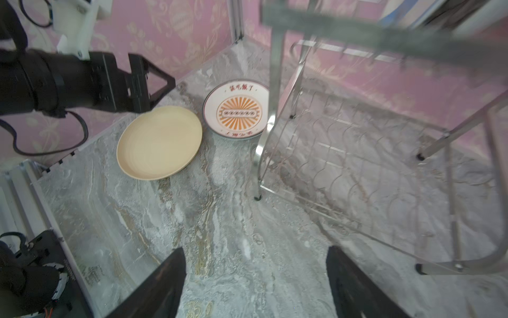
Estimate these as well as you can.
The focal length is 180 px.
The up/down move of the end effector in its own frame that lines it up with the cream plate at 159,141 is 8 cm down.
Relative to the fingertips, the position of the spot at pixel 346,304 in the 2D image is lower.
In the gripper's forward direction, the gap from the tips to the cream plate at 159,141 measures 35 cm.
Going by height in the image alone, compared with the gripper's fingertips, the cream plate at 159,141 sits higher.
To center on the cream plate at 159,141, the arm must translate left.
